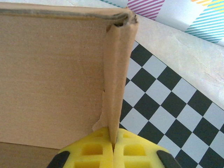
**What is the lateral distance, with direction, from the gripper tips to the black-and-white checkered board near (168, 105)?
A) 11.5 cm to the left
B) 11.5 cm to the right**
B

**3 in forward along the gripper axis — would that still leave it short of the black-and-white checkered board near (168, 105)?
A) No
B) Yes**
B

